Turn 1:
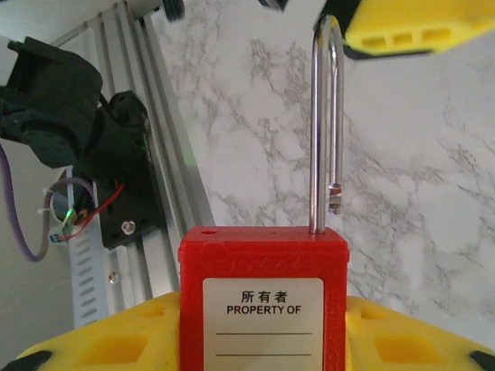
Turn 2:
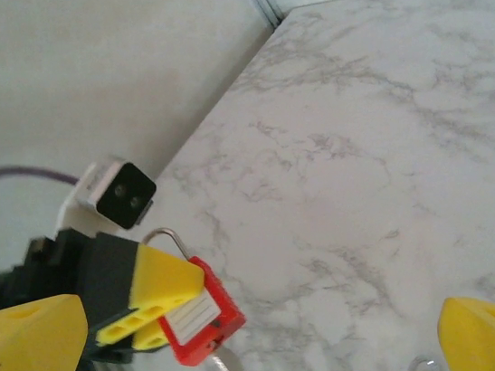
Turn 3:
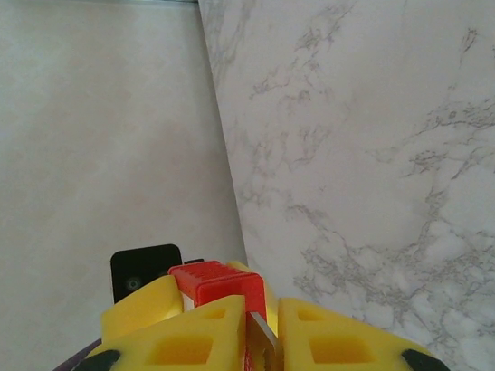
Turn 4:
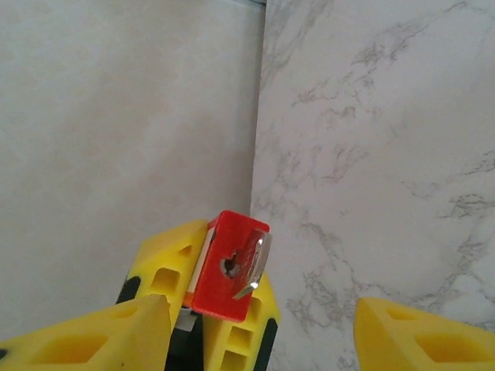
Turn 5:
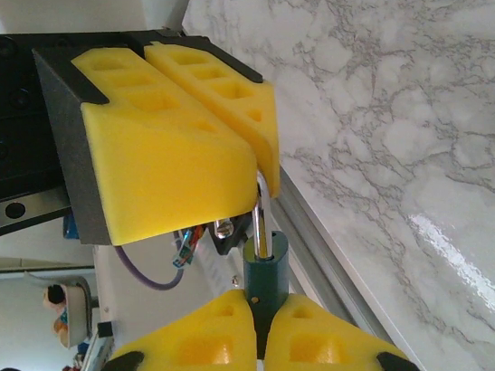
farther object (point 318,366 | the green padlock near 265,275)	green padlock near 265,275
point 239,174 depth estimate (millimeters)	77
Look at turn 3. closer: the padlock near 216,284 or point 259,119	padlock near 216,284
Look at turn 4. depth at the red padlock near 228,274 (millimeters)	135
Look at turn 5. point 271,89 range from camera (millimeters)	102
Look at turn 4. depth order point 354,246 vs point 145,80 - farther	point 145,80
